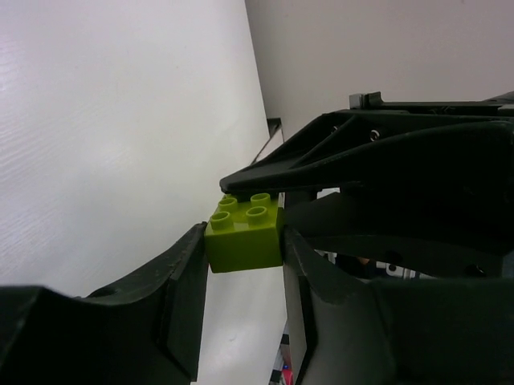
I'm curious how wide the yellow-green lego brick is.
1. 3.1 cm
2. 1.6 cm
1. 3.1 cm
